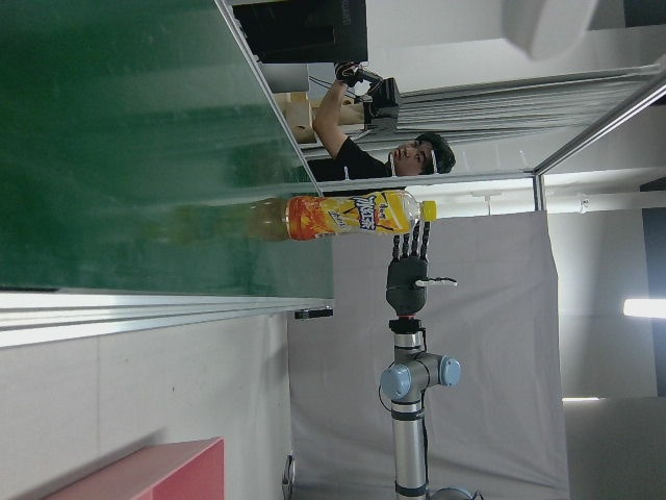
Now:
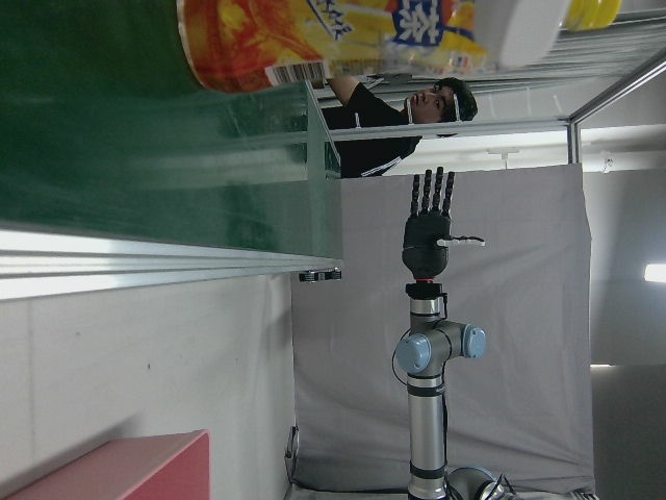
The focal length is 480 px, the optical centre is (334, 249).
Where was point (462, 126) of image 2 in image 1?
[441, 178]
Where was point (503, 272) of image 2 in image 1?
[479, 308]
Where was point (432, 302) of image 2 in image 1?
[413, 336]
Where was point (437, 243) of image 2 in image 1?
[416, 283]
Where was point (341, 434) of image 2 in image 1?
[334, 463]
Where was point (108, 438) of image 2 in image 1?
[145, 444]
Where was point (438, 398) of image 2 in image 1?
[418, 422]
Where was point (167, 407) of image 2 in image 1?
[185, 424]
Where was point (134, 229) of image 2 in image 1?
[206, 289]
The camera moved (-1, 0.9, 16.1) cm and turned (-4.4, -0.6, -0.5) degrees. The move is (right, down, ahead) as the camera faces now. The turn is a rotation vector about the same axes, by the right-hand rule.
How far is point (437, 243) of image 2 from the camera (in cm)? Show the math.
In image 1: (416, 283)
Lens distortion: small
With the camera's turn undone = (416, 283) rotated by (4.4, 0.6, 0.5) degrees = (421, 247)
Parallax in x = 421 - 437 = -16 px
Pixels from centre = 421 - 334 = 87 px
Depth = (focal length * move right - pixels from centre * move ahead) / parallax = (480 * (-1) - 87 * 16.1) / (-16) = (-480 - 1400.7) / (-16) = -1880.7 / (-16) = 117.5 cm
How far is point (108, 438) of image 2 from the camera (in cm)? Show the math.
In image 1: (145, 444)
Lens distortion: small
With the camera's turn undone = (145, 444) rotated by (4.4, 0.6, 0.5) degrees = (154, 400)
Parallax in x = 154 - 108 = 46 px
Pixels from centre = 154 - 334 = -180 px
Depth = (focal length * move right - pixels from centre * move ahead) / parallax = (480 * (-1) - (-180) * 16.1) / 46 = (-480 - (-2898)) / 46 = 2418 / 46 = 52.6 cm
